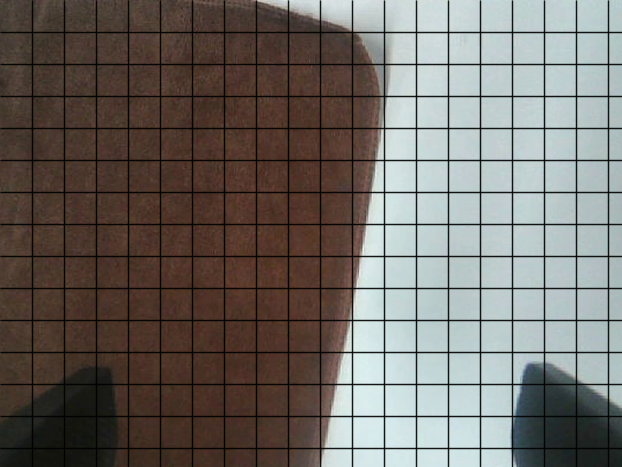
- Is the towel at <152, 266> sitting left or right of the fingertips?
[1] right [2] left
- 2
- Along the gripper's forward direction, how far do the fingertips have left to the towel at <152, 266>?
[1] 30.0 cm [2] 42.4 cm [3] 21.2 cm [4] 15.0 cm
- 4
